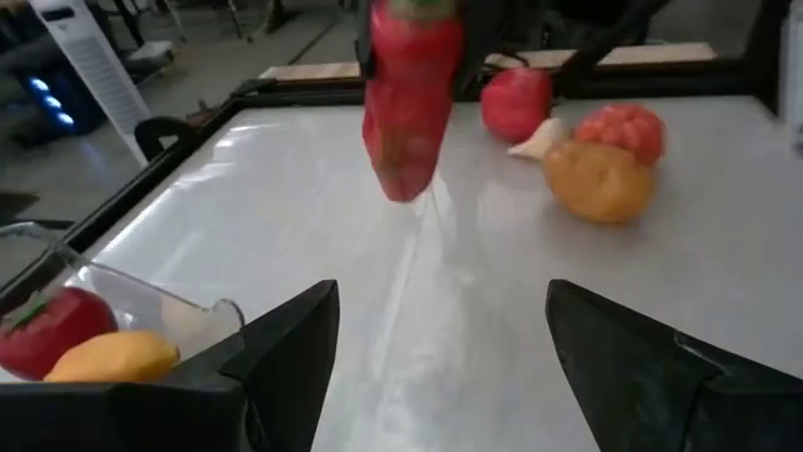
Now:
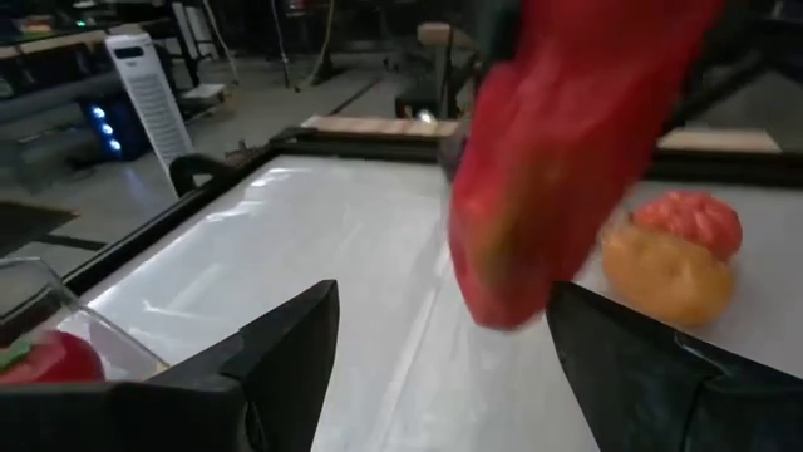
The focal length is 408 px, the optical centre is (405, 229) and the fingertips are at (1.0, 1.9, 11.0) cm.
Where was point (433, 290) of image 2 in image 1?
[413, 235]
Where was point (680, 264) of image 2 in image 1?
[608, 170]
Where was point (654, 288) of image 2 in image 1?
[588, 195]
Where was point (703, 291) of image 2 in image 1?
[627, 193]
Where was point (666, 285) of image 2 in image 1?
[597, 190]
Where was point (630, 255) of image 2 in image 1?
[567, 166]
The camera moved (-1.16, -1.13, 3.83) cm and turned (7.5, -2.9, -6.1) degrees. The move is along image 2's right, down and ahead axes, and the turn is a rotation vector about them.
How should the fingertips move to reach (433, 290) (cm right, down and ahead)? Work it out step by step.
In image 1: (413, 235)
Lens distortion: small
With the camera's turn undone = (413, 235) rotated by (-7.5, 2.9, 6.1) degrees = (430, 291)
Parallax in x = 430 − 433 = -3 px, too small to triangulate
Estimated depth ≈ 37.1 cm
Right of the camera = (x − centre x) × depth ÷ focal length = (433 − 405) × 37.1 ÷ 408 = 2.5 cm
Down from the camera = (y − centre y) × depth ÷ focal length = (290 − 229) × 37.1 ÷ 408 = 5.5 cm
Offset = (right, down, depth) − fingertips = (2.5, 5.5, 37.1) − (1.0, 1.9, 11.0) = (1.5, 3.6, 26.1) cm
Between the fingers? no
